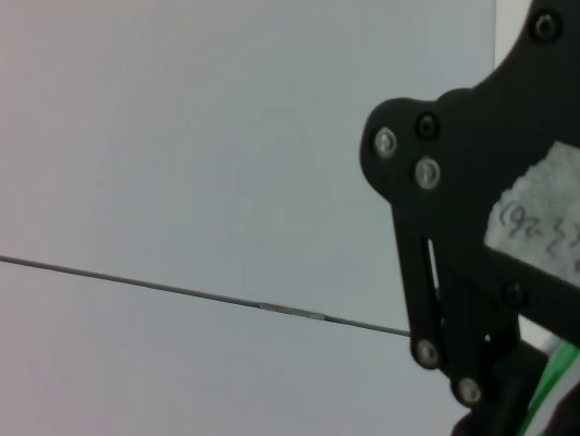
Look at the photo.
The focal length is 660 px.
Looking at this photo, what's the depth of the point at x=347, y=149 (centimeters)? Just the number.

47.8

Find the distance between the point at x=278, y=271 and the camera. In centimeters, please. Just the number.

44.0

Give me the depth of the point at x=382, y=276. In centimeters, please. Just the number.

45.1

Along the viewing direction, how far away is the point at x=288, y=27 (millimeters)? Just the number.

505

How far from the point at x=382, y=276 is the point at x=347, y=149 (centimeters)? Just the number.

9.5

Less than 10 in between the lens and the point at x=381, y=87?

No

